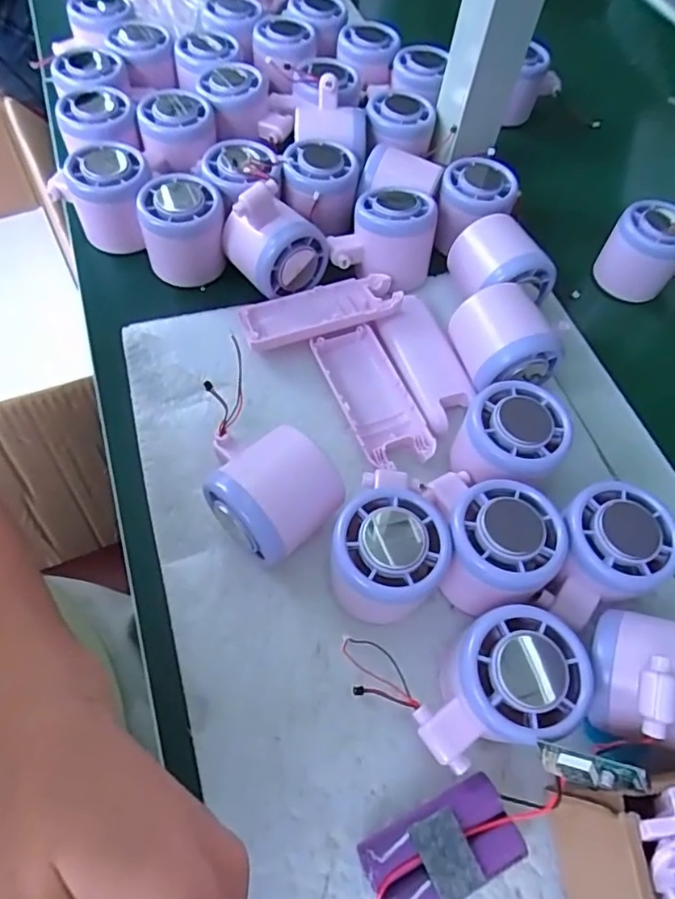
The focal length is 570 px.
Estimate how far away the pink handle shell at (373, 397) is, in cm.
36.2
